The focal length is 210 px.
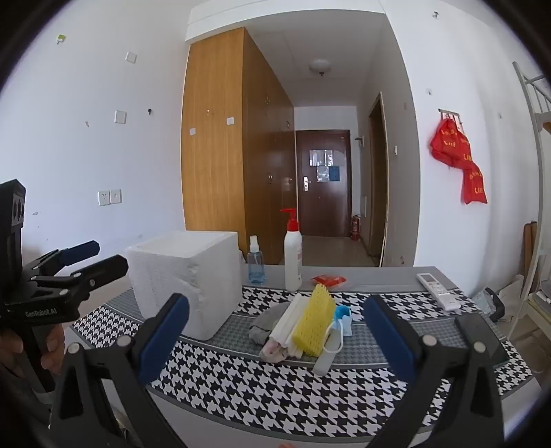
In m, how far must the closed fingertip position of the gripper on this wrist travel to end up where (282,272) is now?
0.507

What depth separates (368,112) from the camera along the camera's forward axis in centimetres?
242.9

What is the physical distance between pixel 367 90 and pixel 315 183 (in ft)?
6.559

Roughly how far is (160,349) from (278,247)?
2.617 meters

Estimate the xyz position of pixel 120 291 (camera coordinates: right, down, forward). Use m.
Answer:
(-1.014, 0.368, 1.061)

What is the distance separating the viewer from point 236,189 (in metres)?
1.584

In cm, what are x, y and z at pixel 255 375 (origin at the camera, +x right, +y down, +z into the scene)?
(-2.9, 20.5, 25.7)

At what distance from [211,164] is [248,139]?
0.364 meters

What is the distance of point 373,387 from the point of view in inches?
8.25

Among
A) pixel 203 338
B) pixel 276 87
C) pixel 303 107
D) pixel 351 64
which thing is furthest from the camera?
pixel 303 107

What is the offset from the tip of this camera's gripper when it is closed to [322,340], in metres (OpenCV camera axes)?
(0.073, 0.132, 0.172)

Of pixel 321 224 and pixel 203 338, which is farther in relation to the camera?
pixel 321 224

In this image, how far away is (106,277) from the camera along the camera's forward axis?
0.123m

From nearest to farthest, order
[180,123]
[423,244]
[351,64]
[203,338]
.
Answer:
1. [203,338]
2. [423,244]
3. [180,123]
4. [351,64]

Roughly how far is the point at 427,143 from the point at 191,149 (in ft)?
6.004

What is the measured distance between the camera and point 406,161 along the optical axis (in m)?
1.363

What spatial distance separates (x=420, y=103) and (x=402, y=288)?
1.360 m

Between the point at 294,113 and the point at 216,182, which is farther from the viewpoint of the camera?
the point at 294,113

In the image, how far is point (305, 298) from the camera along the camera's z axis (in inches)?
14.11

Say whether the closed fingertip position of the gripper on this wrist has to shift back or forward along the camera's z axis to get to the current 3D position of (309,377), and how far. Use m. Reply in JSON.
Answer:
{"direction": "forward", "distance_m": 0.119}

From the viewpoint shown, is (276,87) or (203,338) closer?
(203,338)

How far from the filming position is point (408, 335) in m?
0.067

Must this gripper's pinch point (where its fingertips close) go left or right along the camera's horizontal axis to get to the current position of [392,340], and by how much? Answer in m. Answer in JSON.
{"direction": "right", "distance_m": 0.049}

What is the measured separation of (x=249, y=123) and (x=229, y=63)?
0.606 meters

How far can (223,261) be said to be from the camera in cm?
38.8

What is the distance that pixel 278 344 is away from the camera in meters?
0.282

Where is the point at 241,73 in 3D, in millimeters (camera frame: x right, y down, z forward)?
(-276, -1309, 1336)
